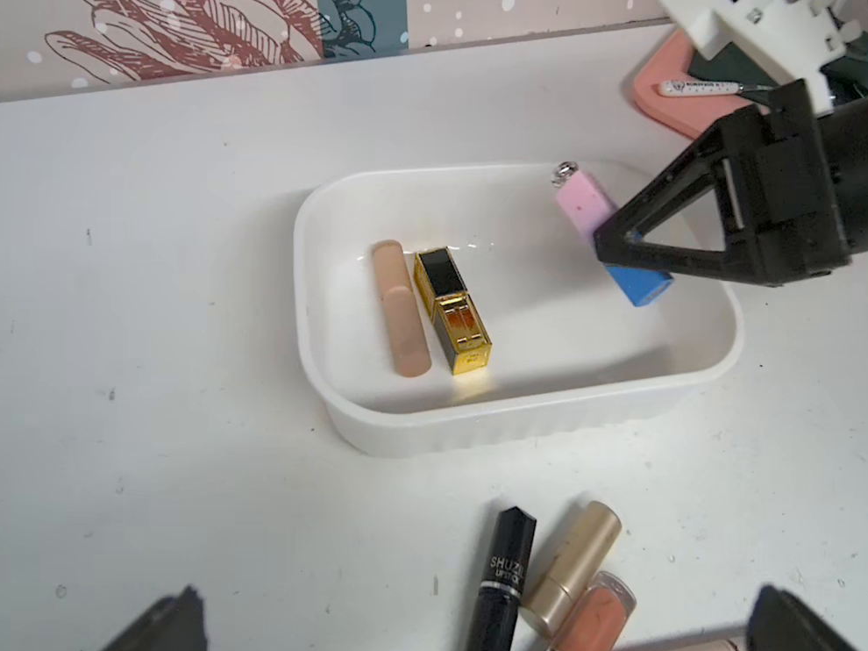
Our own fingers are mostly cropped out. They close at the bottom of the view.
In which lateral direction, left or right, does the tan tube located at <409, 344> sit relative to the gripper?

left

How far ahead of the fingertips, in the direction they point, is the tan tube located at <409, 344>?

9.3 in

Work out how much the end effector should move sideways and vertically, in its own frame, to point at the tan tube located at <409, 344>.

left: 1.6 in; down: 4.0 in

